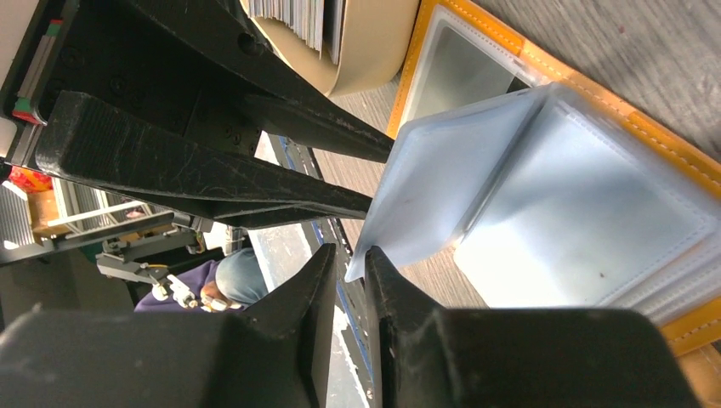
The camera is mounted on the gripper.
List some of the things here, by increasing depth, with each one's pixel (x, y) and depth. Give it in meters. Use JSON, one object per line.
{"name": "beige card box", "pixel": [375, 41], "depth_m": 0.165}
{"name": "beige card box", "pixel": [42, 209], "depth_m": 3.035}

